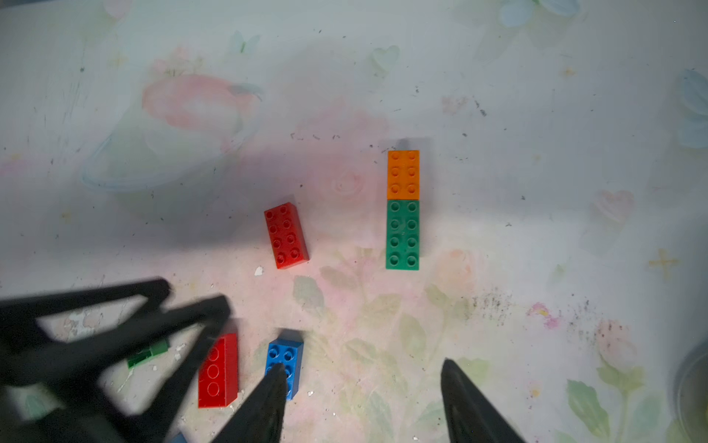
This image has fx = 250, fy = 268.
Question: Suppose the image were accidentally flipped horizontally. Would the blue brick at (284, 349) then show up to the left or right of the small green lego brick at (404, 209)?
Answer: Right.

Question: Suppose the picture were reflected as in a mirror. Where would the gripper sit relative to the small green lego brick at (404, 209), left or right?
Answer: Right.

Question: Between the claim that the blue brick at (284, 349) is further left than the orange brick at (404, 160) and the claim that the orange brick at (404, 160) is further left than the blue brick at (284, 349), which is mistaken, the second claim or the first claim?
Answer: The second claim.

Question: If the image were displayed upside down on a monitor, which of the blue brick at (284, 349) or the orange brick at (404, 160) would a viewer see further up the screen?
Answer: The blue brick.

